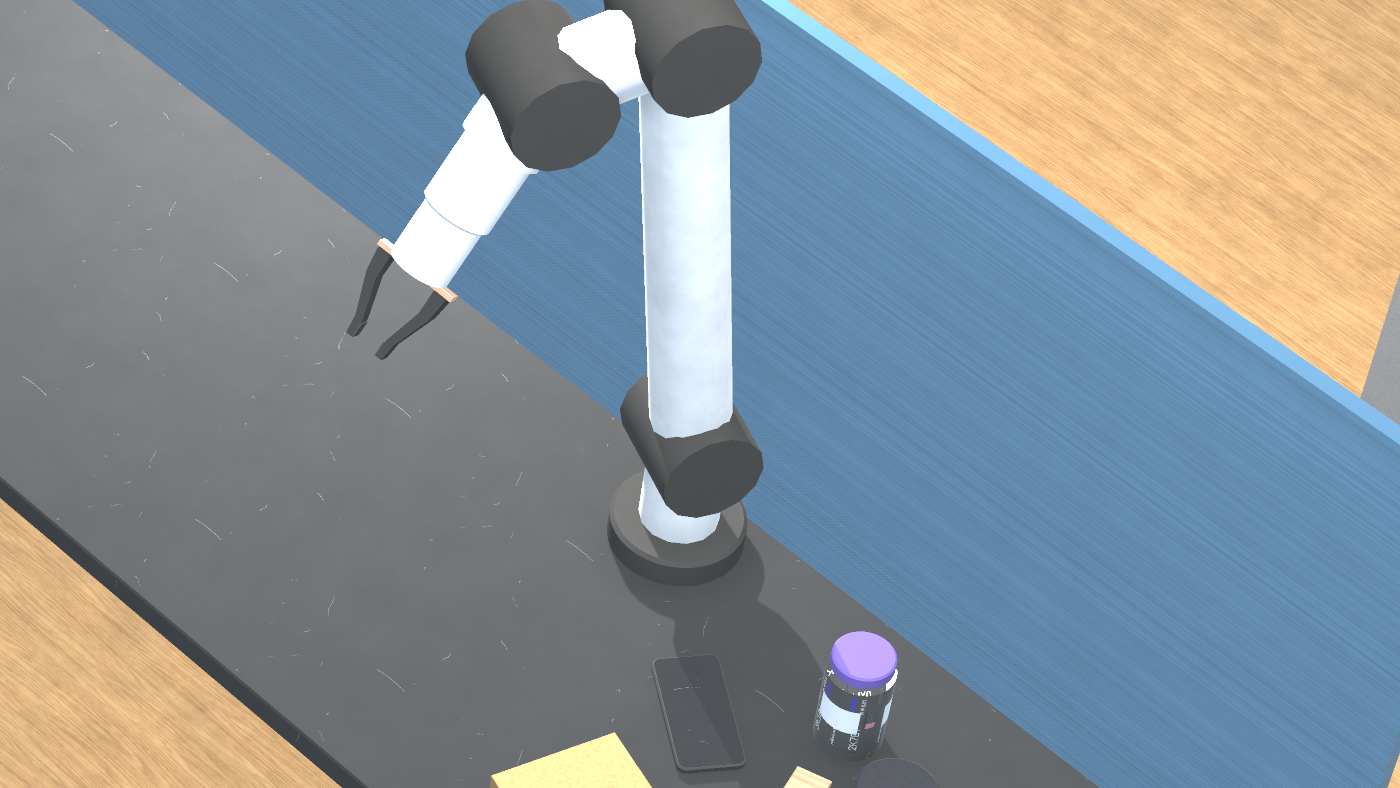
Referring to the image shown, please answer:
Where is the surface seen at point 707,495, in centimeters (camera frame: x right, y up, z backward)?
(0.7, -9.9, -429.9)

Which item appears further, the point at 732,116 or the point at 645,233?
the point at 732,116

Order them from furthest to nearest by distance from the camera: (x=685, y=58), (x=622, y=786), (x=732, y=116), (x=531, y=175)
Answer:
(x=531, y=175) > (x=732, y=116) > (x=622, y=786) > (x=685, y=58)

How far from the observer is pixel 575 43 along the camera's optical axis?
12.784ft

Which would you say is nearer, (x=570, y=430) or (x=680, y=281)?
(x=680, y=281)

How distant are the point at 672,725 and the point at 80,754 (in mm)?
1332

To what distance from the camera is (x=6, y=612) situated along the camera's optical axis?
549.2 centimetres

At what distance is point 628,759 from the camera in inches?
164.06

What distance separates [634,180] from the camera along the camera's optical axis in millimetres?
4631

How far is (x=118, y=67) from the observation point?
15.815 feet

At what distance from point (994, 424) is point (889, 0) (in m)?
2.215

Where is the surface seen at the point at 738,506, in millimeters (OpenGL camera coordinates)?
(39, -113, -4413)

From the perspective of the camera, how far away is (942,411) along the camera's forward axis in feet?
14.603

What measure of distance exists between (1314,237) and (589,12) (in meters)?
1.992

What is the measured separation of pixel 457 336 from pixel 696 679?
52.0cm

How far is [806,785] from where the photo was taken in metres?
4.165

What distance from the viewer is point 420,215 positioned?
397.6 cm
